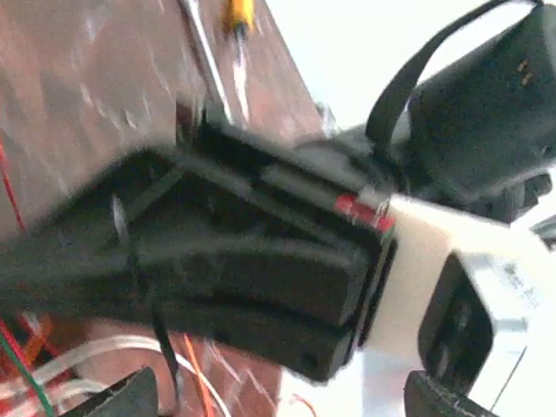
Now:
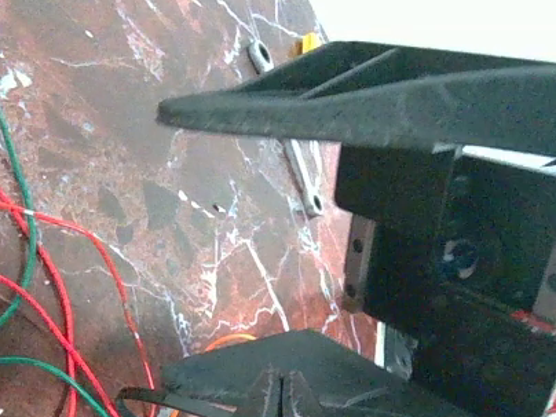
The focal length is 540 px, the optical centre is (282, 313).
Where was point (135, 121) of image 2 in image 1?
[37, 14]
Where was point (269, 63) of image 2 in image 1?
[195, 2]
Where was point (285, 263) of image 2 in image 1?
hidden
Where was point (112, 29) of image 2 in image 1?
out of view
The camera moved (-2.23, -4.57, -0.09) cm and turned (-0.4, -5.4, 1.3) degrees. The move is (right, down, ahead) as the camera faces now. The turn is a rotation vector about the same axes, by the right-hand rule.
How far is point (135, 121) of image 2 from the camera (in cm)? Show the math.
In image 1: (37, 14)
Lens distortion: small
Corrected for the turn = (37, 14) rotated by (0.4, 5.4, -1.3) degrees = (89, 25)
Disparity in y = 25 − 121 = -96 px
Pixels from centre = 25 − 313 = -288 px
Depth = (focal length × move down − pixels from centre × move ahead) ÷ disparity = (540 × (-4.57) − (-288) × (-0.09)) ÷ (-96) = (-2467.8 − 25.92) ÷ (-96) = -2493.72 ÷ (-96) = 26.0 cm
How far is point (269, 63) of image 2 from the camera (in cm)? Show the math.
In image 1: (195, 2)
Lens distortion: small
Corrected for the turn = (195, 2) rotated by (0.4, 5.4, -1.3) degrees = (239, 2)
Disparity in y = 2 − 63 = -61 px
Pixels from centre = 2 − 313 = -311 px
Depth = (focal length × move down − pixels from centre × move ahead) ÷ disparity = (540 × (-4.57) − (-311) × (-0.09)) ÷ (-61) = (-2467.8 − 27.99) ÷ (-61) = -2495.79 ÷ (-61) = 40.9 cm
